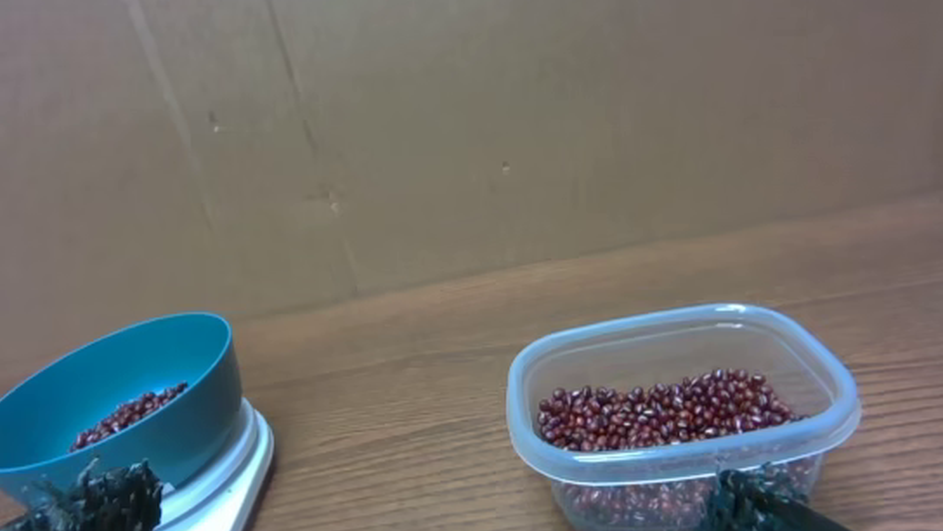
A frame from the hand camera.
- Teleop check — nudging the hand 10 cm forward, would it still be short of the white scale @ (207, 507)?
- yes
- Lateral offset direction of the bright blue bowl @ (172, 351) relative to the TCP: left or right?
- Left, as far as I can tell.
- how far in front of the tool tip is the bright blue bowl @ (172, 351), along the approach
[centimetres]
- Roughly 31.2 cm.
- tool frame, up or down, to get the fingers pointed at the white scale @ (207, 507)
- In the gripper's own frame, pointing straight at the white scale @ (207, 507) requires the gripper to move down.
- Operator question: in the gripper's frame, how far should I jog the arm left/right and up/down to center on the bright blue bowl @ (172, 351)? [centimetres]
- It's 21.1 cm to the left and 15.8 cm down.
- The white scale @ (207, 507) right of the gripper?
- no
